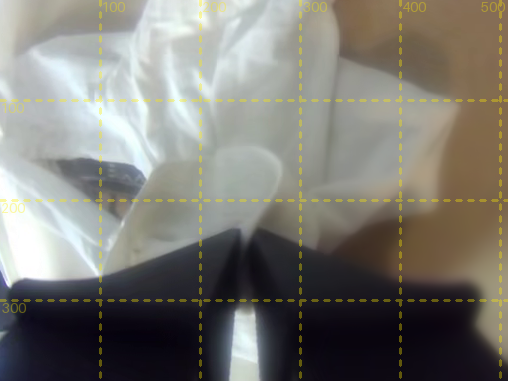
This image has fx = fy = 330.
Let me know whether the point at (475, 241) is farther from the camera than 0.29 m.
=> No.
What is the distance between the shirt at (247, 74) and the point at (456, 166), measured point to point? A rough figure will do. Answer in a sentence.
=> The vector from the shirt at (247, 74) to the point at (456, 166) has a length of 0.12 m.
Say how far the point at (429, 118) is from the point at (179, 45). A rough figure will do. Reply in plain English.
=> Straight-line distance, the point at (429, 118) to the point at (179, 45): 0.14 m.
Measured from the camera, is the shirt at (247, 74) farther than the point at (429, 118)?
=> Yes.
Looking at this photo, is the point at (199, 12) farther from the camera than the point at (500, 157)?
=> Yes.
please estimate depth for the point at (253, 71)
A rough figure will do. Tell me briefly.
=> The depth of the point at (253, 71) is 0.15 m.
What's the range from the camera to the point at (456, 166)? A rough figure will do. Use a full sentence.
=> The distance between the camera and the point at (456, 166) comes out to 0.14 m.
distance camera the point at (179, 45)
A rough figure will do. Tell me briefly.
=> The depth of the point at (179, 45) is 0.17 m.
